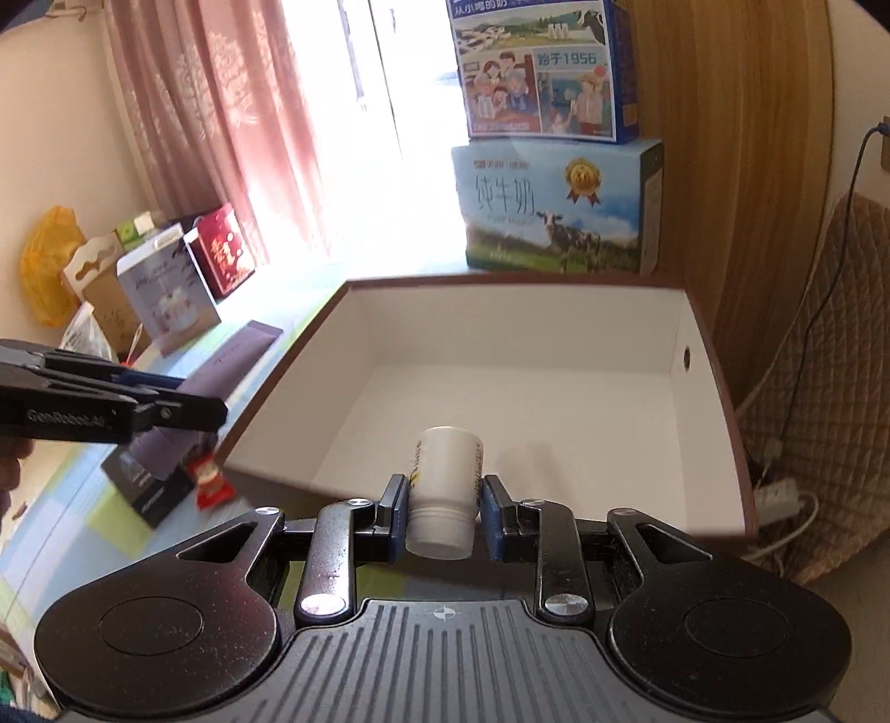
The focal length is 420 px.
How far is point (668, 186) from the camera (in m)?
0.545
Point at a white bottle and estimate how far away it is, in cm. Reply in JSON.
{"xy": [446, 478], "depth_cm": 13.0}
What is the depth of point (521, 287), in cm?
37.5
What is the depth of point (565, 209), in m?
0.474
